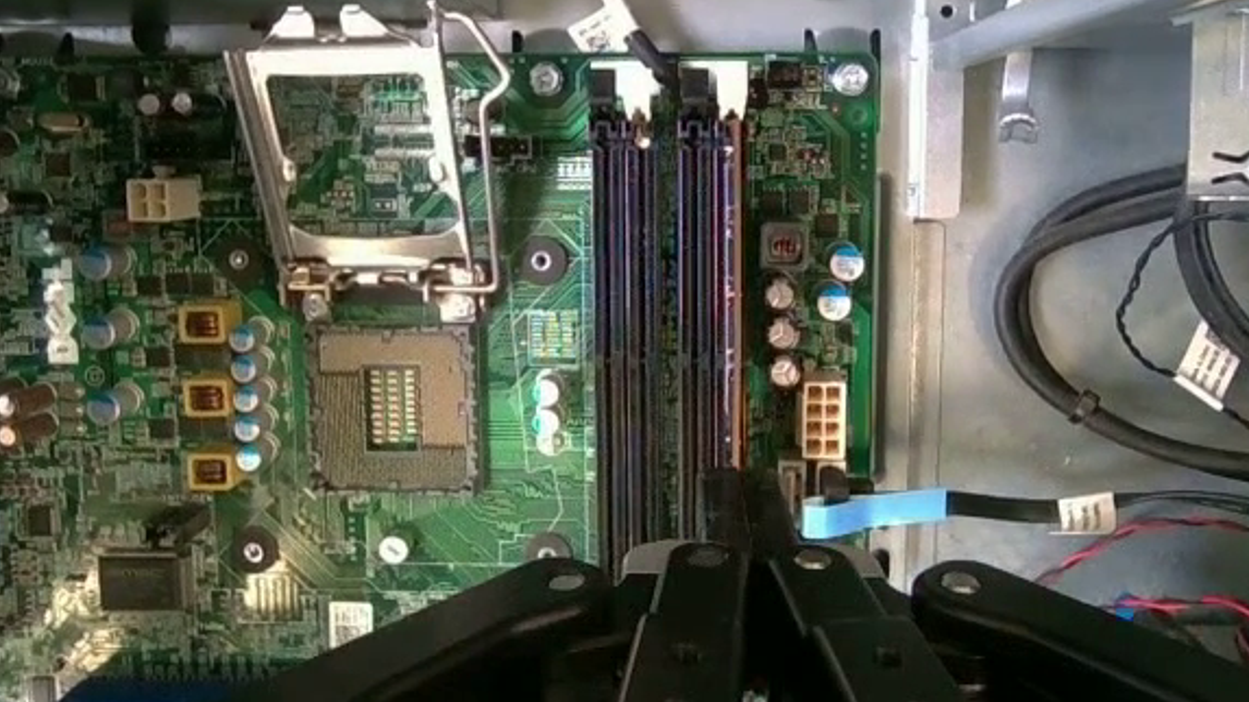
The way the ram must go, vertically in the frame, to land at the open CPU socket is down.
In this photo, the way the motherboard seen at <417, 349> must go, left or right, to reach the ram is right.
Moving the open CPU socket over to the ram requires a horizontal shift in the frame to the right.
